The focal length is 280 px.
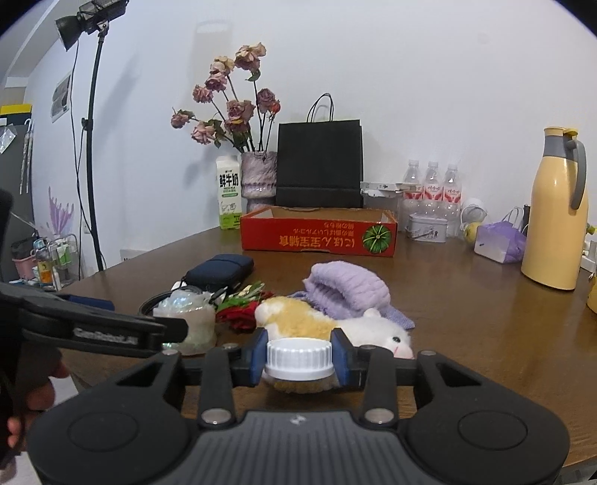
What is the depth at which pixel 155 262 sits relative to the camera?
1.757ft

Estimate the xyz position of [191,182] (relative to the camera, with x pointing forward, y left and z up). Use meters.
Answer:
(1.034, 0.438, 0.354)

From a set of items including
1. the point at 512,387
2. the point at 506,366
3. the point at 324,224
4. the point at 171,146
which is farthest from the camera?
the point at 171,146

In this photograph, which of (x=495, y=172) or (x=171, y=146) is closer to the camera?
(x=495, y=172)

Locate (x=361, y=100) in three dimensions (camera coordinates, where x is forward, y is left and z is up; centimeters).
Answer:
(74.5, -19.8, 53.4)

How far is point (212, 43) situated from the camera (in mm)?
811

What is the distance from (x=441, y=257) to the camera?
54.4 cm

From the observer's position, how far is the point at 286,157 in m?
0.78

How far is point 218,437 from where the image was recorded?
0.05 m

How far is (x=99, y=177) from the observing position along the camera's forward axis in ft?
4.00

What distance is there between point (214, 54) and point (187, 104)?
9.50 inches

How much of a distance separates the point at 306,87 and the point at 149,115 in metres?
0.75

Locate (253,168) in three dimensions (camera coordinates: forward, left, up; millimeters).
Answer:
(797, 139, 309)

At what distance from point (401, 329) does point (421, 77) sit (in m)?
0.85

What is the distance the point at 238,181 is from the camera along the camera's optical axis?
817mm

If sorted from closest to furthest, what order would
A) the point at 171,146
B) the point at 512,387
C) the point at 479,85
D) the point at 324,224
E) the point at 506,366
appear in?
the point at 512,387, the point at 506,366, the point at 324,224, the point at 479,85, the point at 171,146

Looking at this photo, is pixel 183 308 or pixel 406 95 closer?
pixel 183 308

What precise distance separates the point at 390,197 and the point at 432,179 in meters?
0.17

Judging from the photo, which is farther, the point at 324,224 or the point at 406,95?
the point at 406,95

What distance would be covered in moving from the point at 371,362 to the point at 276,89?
3.229 ft

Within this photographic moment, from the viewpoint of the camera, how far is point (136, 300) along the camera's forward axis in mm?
354

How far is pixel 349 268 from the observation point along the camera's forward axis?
0.29 meters

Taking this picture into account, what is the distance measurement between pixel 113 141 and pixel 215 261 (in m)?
1.30
